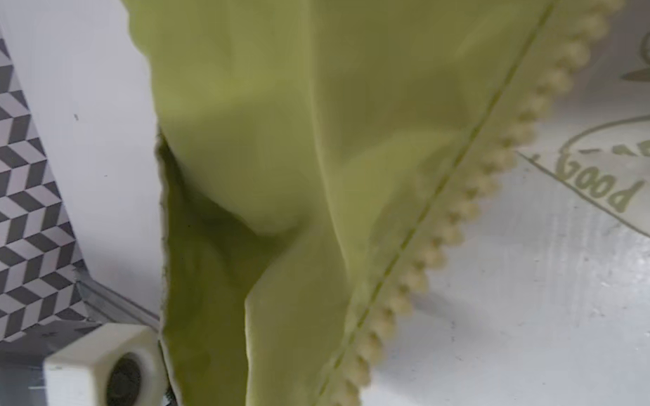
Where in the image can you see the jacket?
(307, 102)

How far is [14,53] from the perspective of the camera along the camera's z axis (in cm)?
48.6

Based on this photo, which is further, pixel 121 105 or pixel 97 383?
pixel 121 105

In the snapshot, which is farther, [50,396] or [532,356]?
[532,356]

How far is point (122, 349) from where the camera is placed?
14.0cm

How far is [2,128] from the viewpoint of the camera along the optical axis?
53.1 centimetres

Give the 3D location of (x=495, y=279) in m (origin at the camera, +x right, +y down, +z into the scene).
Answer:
(0.073, 0.032, 0.210)

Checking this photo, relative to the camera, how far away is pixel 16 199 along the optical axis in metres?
0.557

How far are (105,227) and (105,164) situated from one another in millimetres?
80

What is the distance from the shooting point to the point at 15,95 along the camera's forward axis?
0.534m

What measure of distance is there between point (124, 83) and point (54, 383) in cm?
27.2

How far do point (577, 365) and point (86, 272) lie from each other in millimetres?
556

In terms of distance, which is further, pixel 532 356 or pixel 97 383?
pixel 532 356

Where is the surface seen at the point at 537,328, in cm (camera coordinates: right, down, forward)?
(8.9, 5.0, 20.4)

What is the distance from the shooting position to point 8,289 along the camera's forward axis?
0.569 m

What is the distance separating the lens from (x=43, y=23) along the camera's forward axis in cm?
42.1

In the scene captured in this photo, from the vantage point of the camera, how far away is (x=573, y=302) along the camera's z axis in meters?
0.190

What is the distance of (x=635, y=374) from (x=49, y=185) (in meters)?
0.630
